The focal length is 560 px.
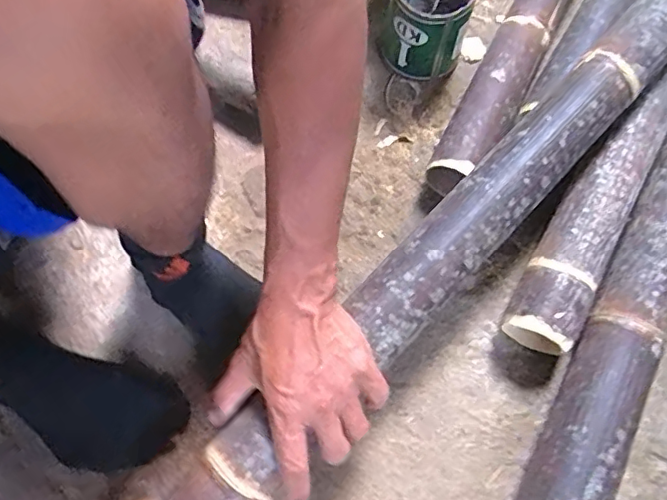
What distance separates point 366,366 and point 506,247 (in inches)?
10.07

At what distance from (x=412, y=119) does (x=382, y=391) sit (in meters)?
0.36

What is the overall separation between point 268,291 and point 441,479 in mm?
259

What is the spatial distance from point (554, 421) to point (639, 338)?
0.350ft

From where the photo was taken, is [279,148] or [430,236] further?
[430,236]

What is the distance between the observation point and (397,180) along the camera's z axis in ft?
2.15

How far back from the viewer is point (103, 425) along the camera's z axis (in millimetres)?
536

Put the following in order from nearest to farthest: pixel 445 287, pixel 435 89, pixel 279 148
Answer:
pixel 279 148, pixel 445 287, pixel 435 89

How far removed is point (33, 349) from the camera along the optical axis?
0.53 m

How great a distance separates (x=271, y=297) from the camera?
0.43 meters

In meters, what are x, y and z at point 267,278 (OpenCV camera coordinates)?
(-0.051, 0.022, 0.426)

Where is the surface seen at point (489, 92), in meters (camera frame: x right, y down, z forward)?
(0.175, -0.177, 0.625)

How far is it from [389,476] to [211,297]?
240 millimetres

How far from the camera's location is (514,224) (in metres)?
0.52

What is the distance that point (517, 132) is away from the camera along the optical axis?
54.0 centimetres

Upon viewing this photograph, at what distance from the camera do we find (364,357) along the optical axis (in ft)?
1.44

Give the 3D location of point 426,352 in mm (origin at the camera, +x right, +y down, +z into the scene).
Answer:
(95, 105, 578)

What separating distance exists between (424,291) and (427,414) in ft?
0.48

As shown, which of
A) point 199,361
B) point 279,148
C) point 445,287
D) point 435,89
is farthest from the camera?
point 435,89

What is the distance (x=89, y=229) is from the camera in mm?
623

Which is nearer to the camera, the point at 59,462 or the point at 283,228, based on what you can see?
the point at 283,228

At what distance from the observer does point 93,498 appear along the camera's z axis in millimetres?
521

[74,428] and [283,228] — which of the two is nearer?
[283,228]
